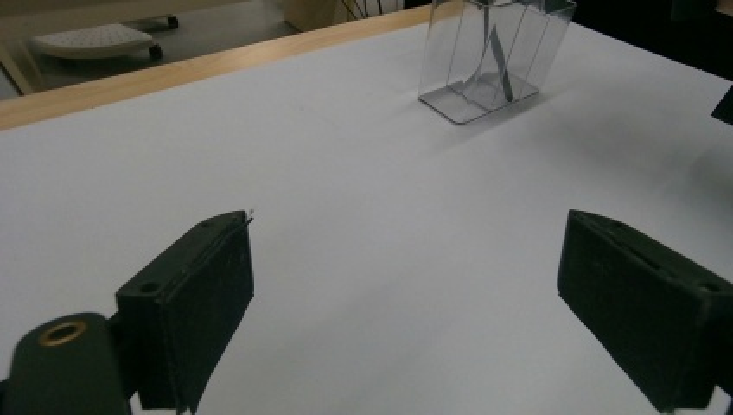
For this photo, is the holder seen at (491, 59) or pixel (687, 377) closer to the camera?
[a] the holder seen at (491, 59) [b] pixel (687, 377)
b
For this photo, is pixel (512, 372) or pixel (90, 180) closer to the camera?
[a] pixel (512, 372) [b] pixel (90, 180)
a
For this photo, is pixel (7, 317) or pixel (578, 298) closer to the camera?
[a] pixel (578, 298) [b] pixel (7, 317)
a
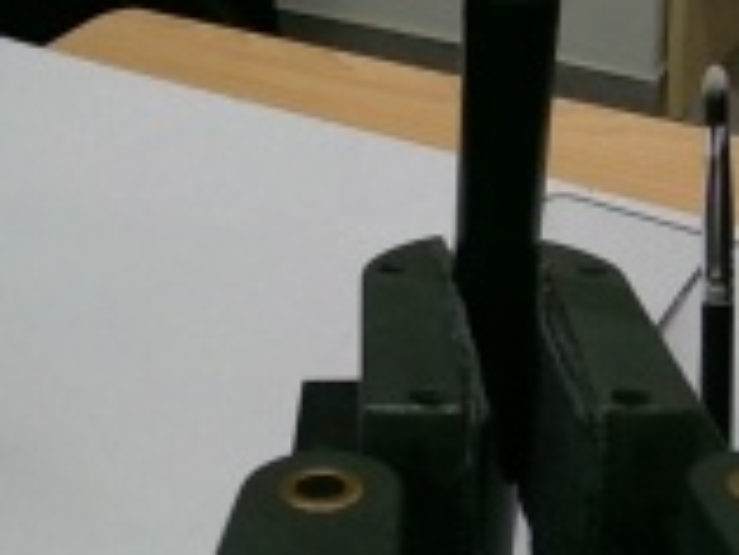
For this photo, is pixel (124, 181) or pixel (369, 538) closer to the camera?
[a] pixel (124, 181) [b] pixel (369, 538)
b
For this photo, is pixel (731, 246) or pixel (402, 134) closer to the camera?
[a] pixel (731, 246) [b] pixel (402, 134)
a
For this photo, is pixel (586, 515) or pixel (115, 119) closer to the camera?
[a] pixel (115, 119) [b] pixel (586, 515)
b
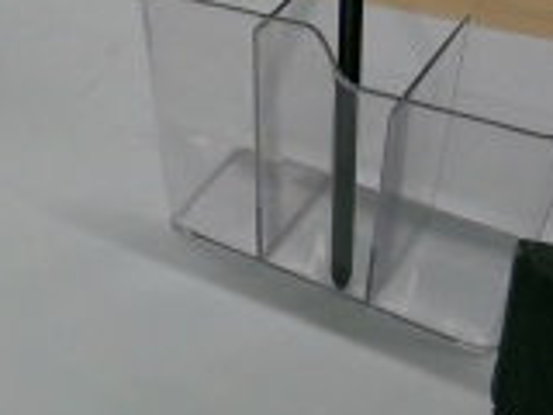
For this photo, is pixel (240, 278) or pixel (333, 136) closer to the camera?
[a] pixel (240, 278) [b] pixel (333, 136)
b
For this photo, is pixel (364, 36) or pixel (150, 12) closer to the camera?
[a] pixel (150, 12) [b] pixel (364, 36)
a
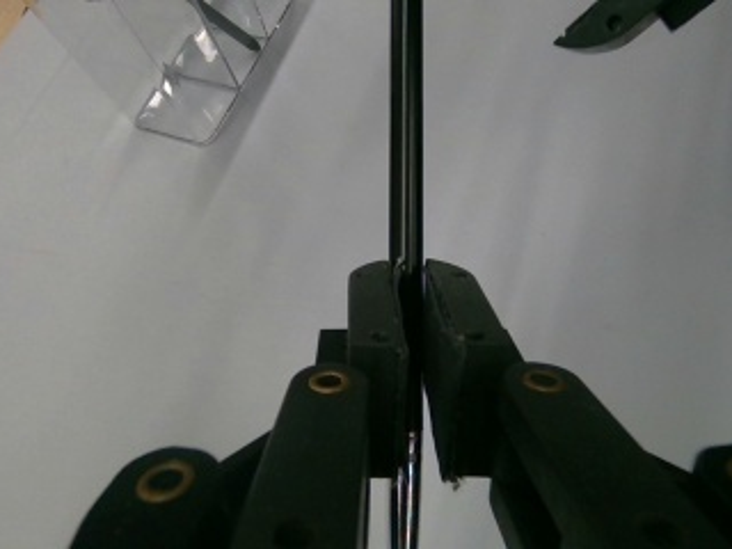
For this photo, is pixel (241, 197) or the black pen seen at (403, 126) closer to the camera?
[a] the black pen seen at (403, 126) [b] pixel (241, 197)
a
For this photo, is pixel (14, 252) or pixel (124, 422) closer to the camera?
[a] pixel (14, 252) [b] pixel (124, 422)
b
